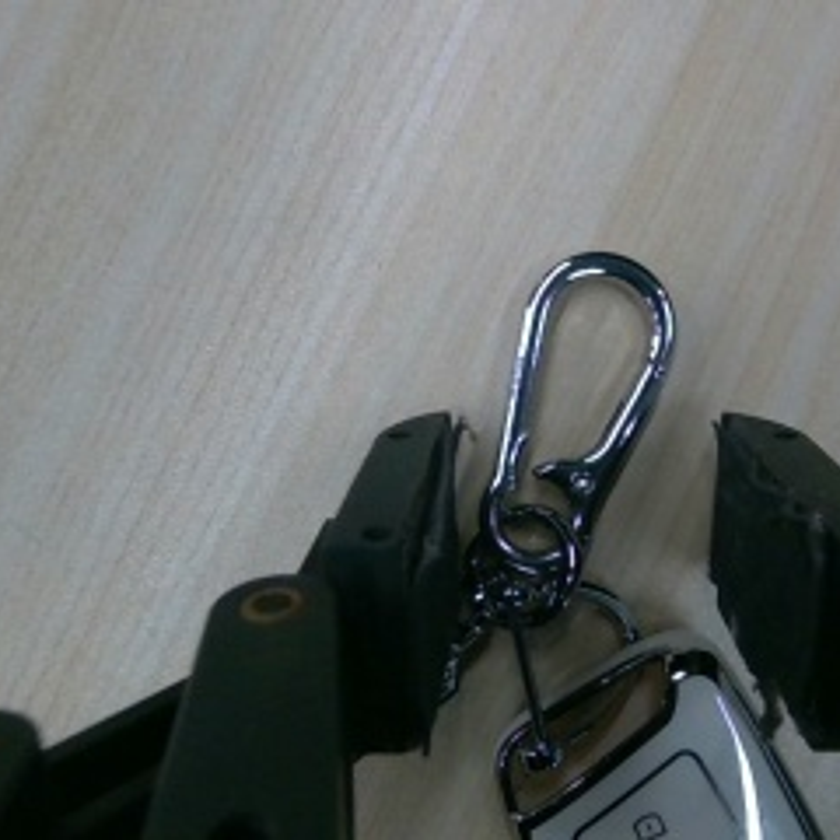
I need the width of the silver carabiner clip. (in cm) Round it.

2 centimetres

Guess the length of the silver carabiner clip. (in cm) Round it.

5 centimetres

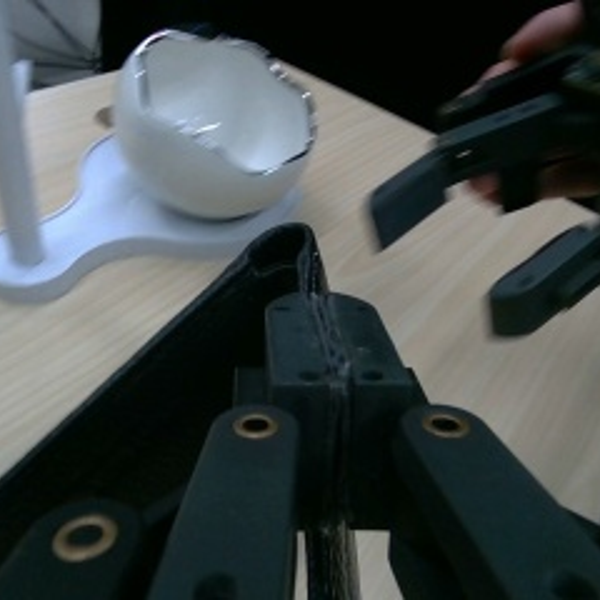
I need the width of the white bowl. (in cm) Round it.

13 centimetres

